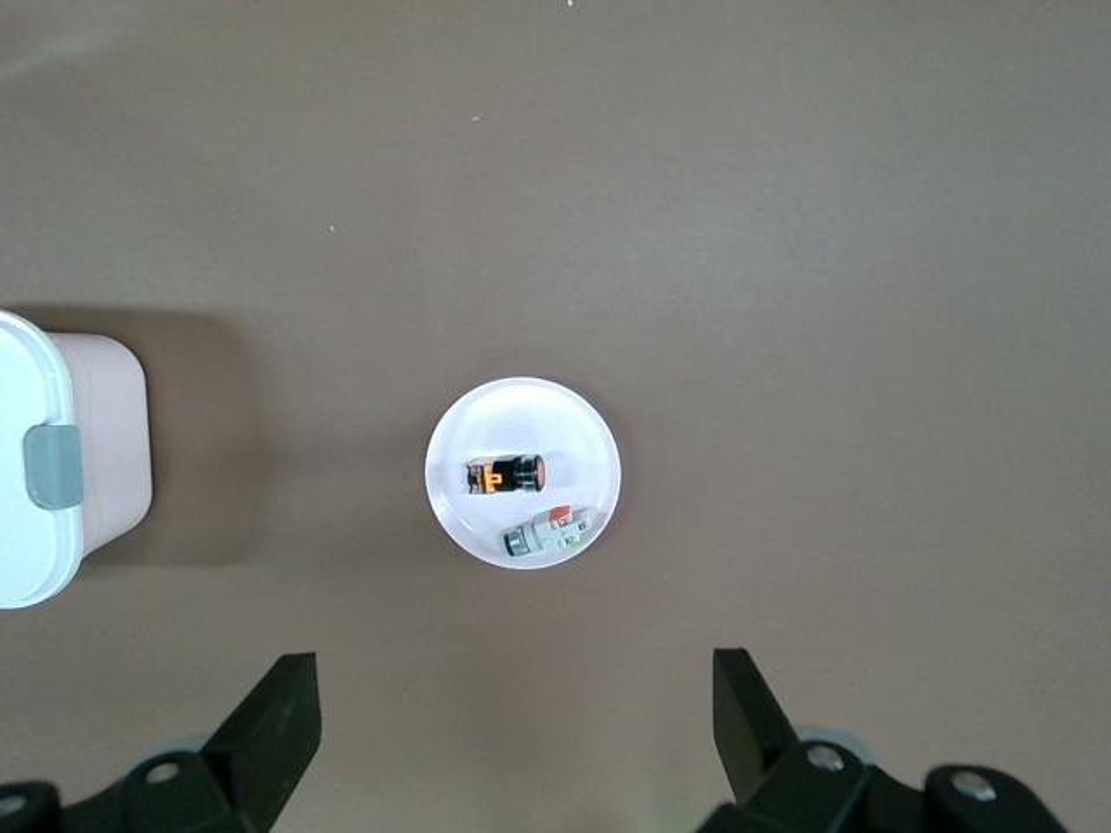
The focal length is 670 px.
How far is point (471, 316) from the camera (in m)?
0.635
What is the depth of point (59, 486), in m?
0.510
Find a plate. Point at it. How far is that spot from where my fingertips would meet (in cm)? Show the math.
Where the fingertips would meet: at (515, 663), depth: about 16.4 cm
Plate: at (507, 417), depth: about 64.1 cm
Forward = object depth - fingertip depth = 64.1 - 16.4 = 47.7 cm
Right of the fingertips: about -3.8 cm
Down from the fingertips: about -6.2 cm
Distance = sqrt(forward^2 + right^2 + down^2) = sqrt(47.7^2 + (-3.8)^2 + (-6.2)^2) = 48.3 cm
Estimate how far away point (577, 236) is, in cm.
61.9
